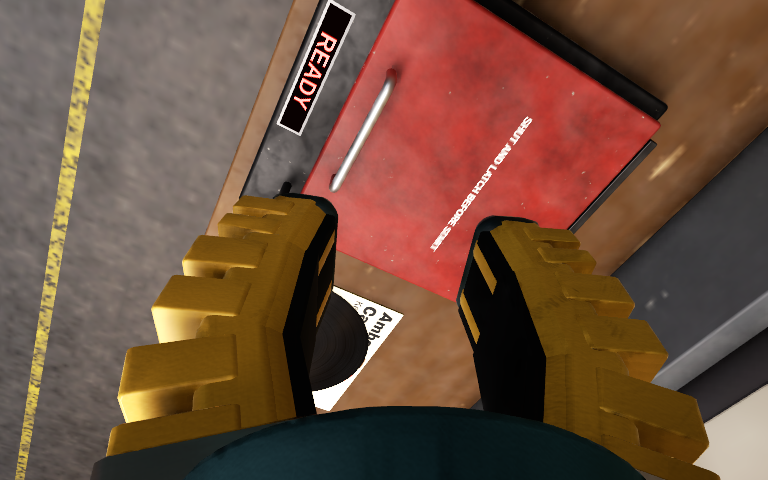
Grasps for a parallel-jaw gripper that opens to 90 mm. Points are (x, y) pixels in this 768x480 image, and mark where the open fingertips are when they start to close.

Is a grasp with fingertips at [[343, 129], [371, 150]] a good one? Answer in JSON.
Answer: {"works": true}

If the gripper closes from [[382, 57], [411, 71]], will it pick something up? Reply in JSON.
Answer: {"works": false, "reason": "slips"}

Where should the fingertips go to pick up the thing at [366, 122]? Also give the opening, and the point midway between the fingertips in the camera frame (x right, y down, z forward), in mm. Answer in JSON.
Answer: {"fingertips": [[348, 123], [375, 137]], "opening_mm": 34, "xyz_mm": [-25, -123, 498]}

